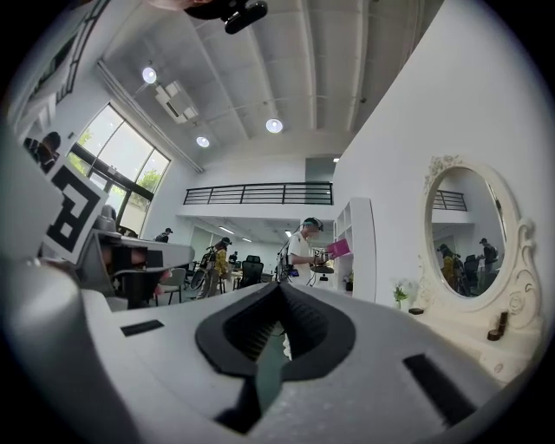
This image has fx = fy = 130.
Input: Distance of the spot at (320, 178) from the lens? Give it in cm.
Output: 460
Input: How far is the spot at (239, 193) from me, looking through this camera? Give it in cm.
Output: 473
Input: Please tell me the depth of the spot at (217, 217) as seen from the camera. Give it in cm.
Output: 465
